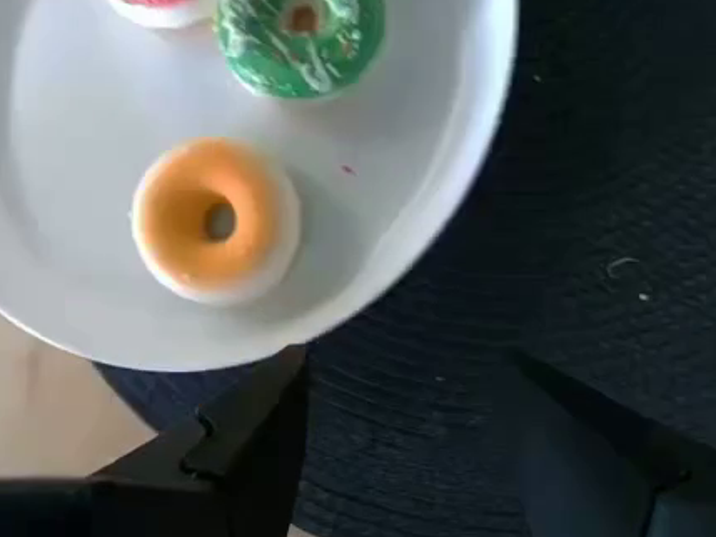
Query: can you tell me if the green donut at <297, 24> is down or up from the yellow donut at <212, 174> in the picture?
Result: up
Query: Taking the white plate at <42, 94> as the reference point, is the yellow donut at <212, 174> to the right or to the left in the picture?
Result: right
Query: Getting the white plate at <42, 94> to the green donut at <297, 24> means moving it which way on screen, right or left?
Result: right
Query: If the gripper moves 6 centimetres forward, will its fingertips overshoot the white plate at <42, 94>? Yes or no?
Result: no
